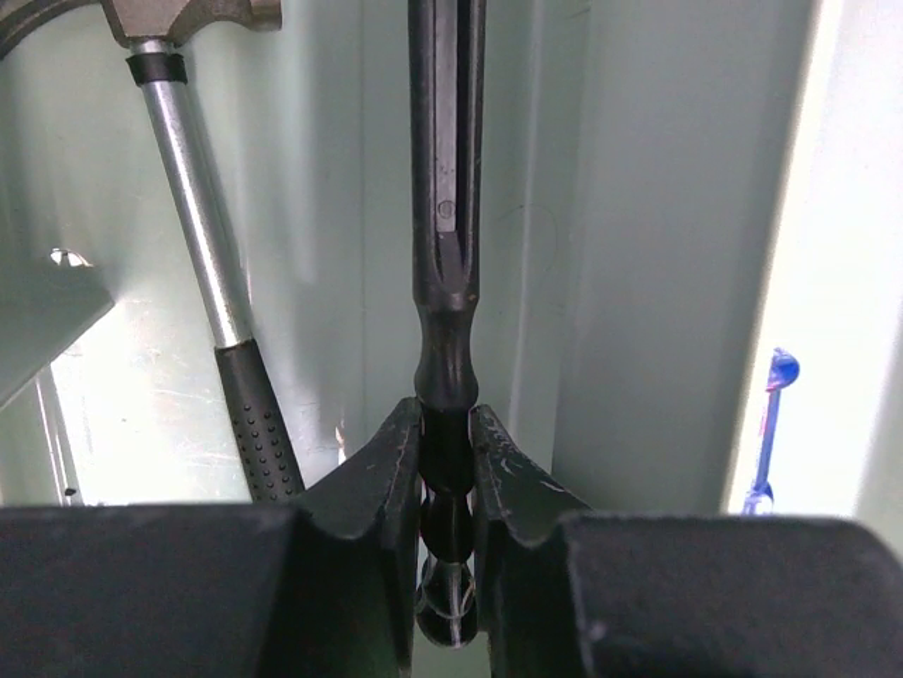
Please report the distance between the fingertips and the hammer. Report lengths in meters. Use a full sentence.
Measured at the fingertips, my distance to the hammer is 0.138 m.

